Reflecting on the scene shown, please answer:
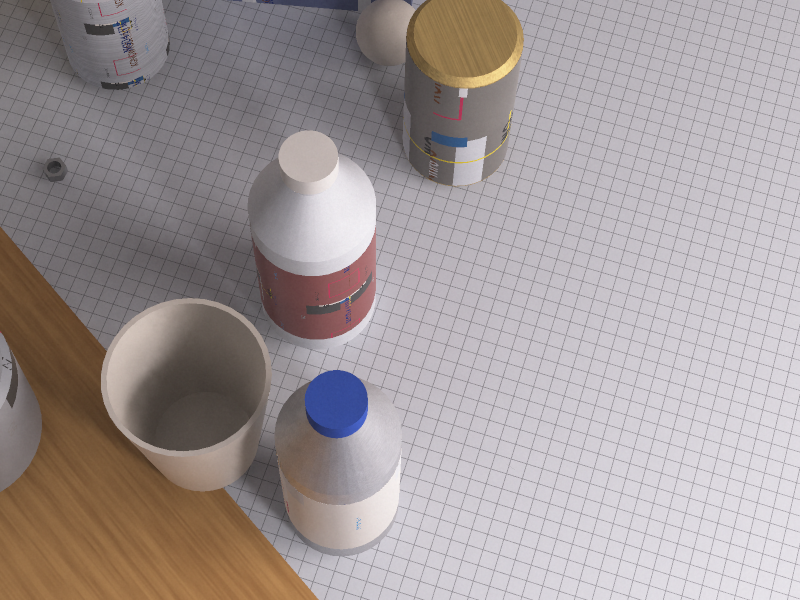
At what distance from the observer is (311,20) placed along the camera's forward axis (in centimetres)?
103.7

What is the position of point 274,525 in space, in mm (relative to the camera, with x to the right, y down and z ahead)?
(-71, 127, 896)

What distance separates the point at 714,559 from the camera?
2.927 feet

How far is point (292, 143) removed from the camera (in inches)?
31.61

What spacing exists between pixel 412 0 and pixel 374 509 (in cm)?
37.4

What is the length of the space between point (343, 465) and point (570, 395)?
203 millimetres

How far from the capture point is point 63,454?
35.82 inches

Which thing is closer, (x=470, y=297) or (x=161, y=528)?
(x=161, y=528)

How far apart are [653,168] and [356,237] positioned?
247mm

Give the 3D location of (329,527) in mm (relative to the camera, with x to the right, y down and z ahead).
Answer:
(-37, 120, 838)

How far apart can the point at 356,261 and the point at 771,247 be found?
10.95 inches

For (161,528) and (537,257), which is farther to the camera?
(537,257)

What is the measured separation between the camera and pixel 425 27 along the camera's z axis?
0.89 m

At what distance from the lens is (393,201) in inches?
38.68

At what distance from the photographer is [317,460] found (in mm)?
776

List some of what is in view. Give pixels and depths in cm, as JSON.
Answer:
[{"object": "nut", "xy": [52, 164], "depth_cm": 98.6}, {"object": "bottle", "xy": [314, 242], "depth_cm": 82.6}]

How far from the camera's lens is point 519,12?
1.04m
